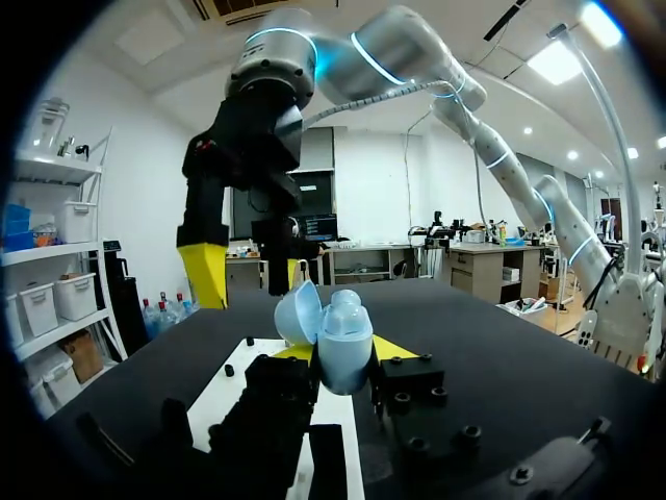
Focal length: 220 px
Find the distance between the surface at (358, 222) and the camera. The surface at (358, 222) has a depth from the camera of 9.5 ft.
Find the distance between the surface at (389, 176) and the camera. The surface at (389, 176) has a depth from the camera of 9.5 ft.
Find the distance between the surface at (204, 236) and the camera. The surface at (204, 236) has a depth from the camera of 0.3 ft.
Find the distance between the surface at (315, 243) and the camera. The surface at (315, 243) has a depth from the camera of 7.0 ft.
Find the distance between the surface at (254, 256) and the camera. The surface at (254, 256) has a depth from the camera of 7.3 ft.
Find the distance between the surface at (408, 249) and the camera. The surface at (408, 249) has a depth from the camera of 8.6 ft.
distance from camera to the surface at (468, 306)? The surface at (468, 306) appears at a camera distance of 1.3 ft.
